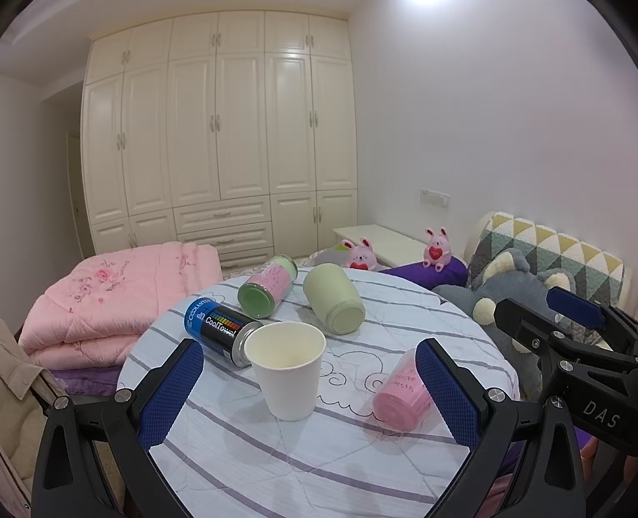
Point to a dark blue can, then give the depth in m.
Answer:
(219, 329), 0.292 m

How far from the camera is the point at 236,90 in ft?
5.327

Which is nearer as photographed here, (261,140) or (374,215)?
(261,140)

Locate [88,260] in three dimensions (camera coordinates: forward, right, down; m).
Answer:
(1.061, -1.348, -0.005)

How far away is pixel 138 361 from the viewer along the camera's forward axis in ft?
0.935

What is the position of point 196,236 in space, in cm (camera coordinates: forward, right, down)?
(187.3, -97.2, -18.6)

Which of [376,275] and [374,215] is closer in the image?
[376,275]

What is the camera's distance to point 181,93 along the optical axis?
57.74 inches

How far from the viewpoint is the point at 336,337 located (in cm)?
36.1

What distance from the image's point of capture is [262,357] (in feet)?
0.762

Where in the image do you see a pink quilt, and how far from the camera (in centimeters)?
[117,292], 77.7 centimeters

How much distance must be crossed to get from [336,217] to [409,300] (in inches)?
73.95

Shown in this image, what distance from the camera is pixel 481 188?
3.533ft

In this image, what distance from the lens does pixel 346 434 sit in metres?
0.207

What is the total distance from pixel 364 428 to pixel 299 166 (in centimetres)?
204.2

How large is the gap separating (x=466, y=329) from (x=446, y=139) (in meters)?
1.266

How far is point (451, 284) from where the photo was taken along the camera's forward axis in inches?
35.38

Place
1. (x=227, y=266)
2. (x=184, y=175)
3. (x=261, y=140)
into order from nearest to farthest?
1. (x=184, y=175)
2. (x=261, y=140)
3. (x=227, y=266)

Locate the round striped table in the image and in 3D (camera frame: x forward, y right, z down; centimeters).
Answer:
[271,459], at (17.8, -4.1, 18.1)

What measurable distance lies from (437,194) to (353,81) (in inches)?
54.46

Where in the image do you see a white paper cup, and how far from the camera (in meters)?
(288, 370), 0.188 meters

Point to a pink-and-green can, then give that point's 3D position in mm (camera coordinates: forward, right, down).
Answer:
[267,285], at (394, -80, 42)

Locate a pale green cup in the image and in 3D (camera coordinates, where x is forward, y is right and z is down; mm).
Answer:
[334,303], at (354, 22, 61)
